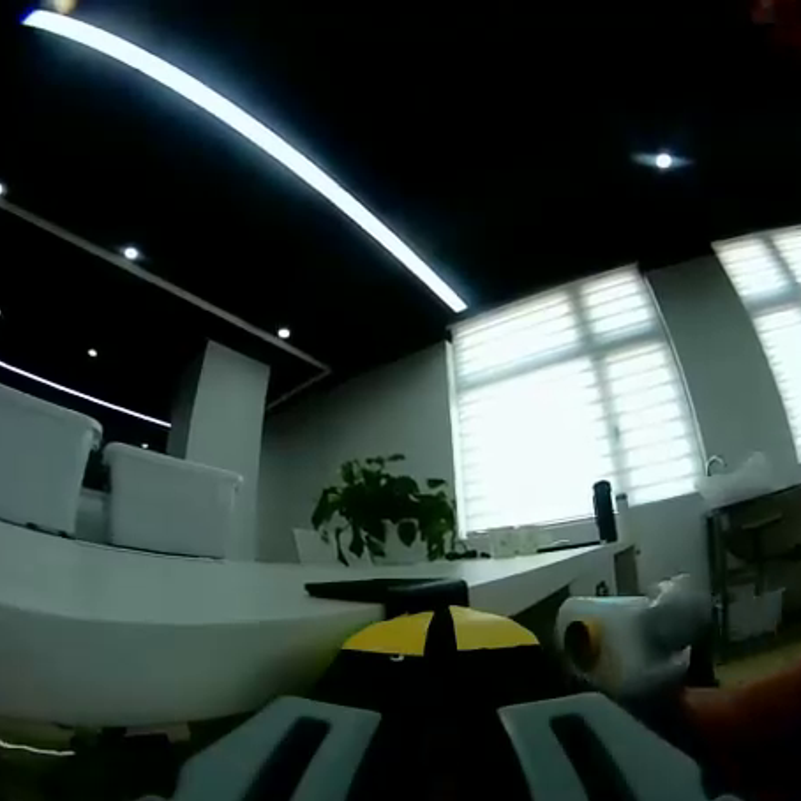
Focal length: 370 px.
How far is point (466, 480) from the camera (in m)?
3.095
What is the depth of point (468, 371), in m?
3.417
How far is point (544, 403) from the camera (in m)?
2.902
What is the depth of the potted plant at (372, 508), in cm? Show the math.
True span ≈ 41.6 cm
Edge pixels: (312, 512), (450, 504)
Apparent span = √((450 - 312)² + (512 - 504)²) = 138 px
Distance = focal length × true span / apparent span = 370 × 41.6 / 138 = 111.5 cm
